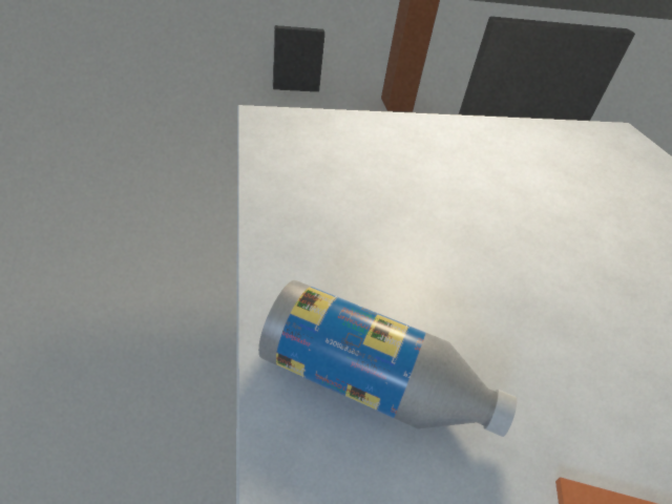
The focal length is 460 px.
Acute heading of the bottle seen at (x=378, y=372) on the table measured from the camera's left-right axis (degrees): 23°
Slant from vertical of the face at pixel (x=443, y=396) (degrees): 37°
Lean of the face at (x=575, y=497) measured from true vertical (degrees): 90°
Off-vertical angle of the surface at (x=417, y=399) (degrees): 30°
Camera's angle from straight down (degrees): 48°
